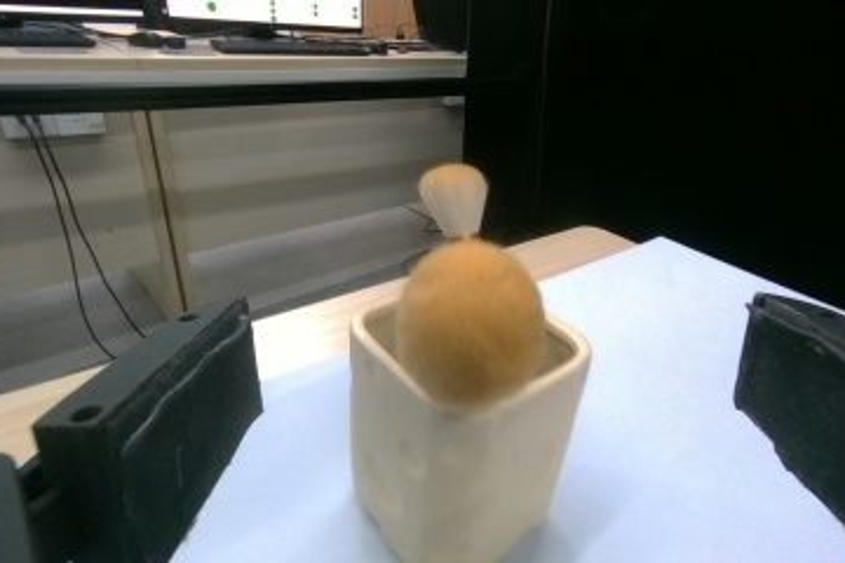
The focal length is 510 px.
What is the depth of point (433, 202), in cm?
22.3
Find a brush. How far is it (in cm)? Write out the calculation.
Position in the image: (472, 317)
Edge pixels: (404, 287), (536, 287)
Size in pixels = 536 - 404 = 132 px
Actual size: about 3.4 cm
Distance from the camera = focal length * actual size / size in pixels = 510 * 3.4 / 132 = 13.1 cm
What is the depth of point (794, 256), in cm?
103.1
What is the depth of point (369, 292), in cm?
48.4
